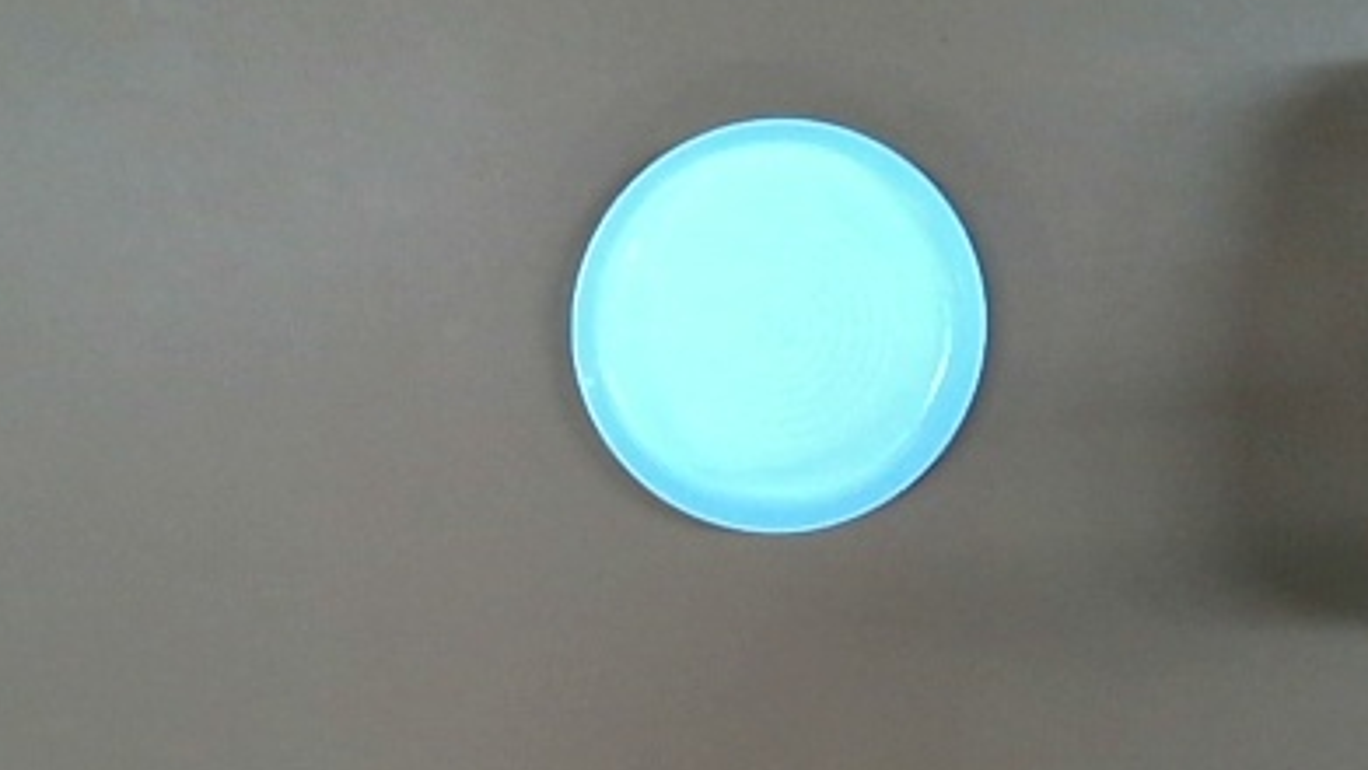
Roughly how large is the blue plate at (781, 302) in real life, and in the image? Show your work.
Actual size ~ 18.5 cm
Edge pixels: (575, 325), (988, 325)
Size in the image = 988 - 575 = 413 px
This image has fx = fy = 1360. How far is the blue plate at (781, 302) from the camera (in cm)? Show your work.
Depth = focal length * actual size / size in the image = 1360 * 18.5 / 413 = 60.9 cm
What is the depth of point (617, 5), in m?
0.608
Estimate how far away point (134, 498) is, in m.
0.654
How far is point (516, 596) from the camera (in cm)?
65.4
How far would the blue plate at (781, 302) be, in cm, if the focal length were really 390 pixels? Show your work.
Depth = focal length * actual size / size in the image = 390 * 18.5 / 413 = 17.5 cm
